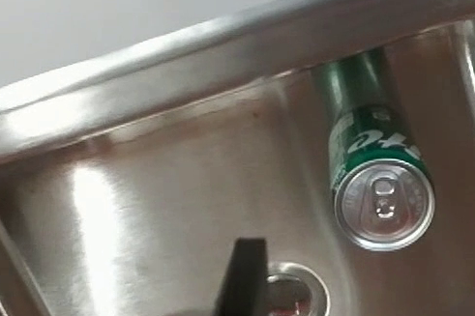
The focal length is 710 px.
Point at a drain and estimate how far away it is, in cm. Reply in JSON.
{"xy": [294, 285], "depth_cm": 50.0}
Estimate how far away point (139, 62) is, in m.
0.322
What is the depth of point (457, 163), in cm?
46.5
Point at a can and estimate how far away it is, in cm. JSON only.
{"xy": [380, 177], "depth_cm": 38.8}
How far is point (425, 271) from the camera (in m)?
0.495
